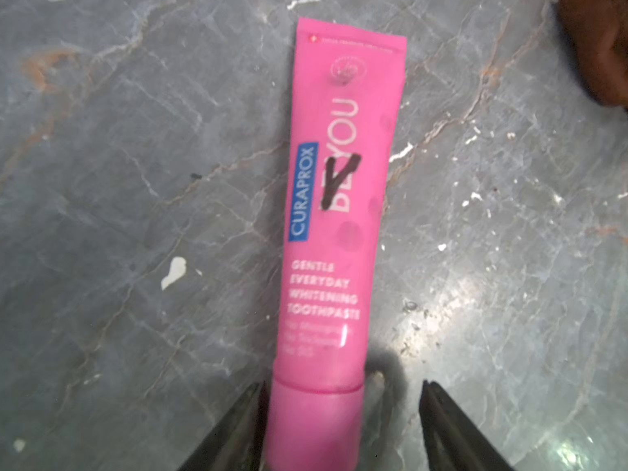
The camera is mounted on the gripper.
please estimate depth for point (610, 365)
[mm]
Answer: It's 110 mm away.
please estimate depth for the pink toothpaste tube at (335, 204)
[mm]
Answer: It's 81 mm away.
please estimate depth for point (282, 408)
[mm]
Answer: It's 79 mm away.
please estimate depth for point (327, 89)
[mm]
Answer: It's 89 mm away.
